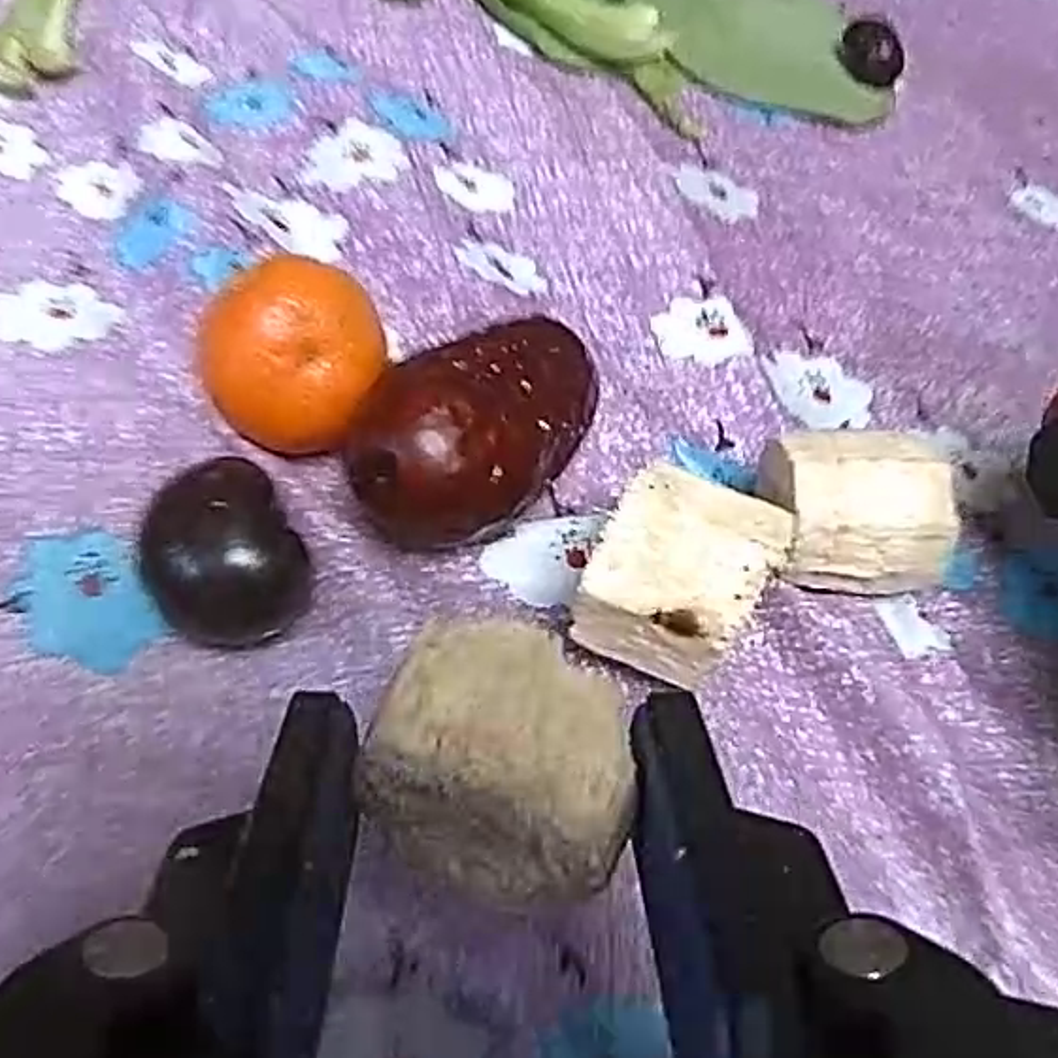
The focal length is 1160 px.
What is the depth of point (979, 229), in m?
0.299
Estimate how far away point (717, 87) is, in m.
0.316
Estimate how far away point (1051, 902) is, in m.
0.164
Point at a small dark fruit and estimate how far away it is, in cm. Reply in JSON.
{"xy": [872, 46], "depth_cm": 33.7}
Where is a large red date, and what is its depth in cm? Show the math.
Position in the image: (472, 429)
Edges: (439, 345), (508, 520)
Apparent span = √((508 - 439)² + (520 - 345)²) = 188 px
Real span ≈ 3.0 cm
Distance from the camera = focal length × real span / apparent span = 1160 × 3.0 / 188 = 18.5 cm
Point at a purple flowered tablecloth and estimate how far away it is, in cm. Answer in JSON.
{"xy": [877, 287], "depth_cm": 26.9}
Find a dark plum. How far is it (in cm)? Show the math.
Position in the image: (227, 551)
Edges: (175, 473), (267, 644)
Apparent span = √((267 - 175)² + (644 - 473)²) = 194 px
Real span ≈ 2.9 cm
Distance from the camera = focal length × real span / apparent span = 1160 × 2.9 / 194 = 17.3 cm
